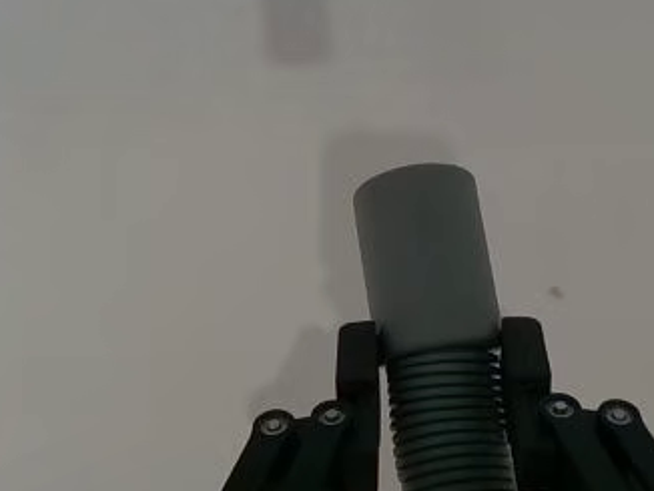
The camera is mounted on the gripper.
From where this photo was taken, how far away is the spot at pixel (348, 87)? Approximately 25.8 cm.
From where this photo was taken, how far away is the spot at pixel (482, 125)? Approximately 26.6 cm.
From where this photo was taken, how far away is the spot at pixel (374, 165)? Approximately 25.2 cm.
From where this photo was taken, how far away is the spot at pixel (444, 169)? Approximately 16.8 cm.
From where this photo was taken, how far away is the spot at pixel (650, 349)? Approximately 25.6 cm.
